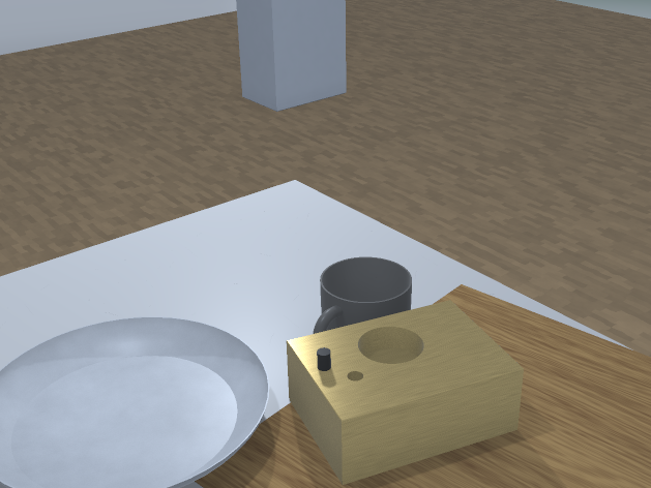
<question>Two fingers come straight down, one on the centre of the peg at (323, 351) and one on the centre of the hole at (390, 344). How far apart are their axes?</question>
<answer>5.7 cm</answer>
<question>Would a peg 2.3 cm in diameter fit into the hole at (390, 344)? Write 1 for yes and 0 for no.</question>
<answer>1</answer>
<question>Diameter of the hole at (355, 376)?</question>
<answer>1.2 cm</answer>
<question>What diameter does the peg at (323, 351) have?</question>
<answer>1.0 cm</answer>
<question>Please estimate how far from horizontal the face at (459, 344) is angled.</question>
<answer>0 deg</answer>
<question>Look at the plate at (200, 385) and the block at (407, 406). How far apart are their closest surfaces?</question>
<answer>1.6 cm</answer>
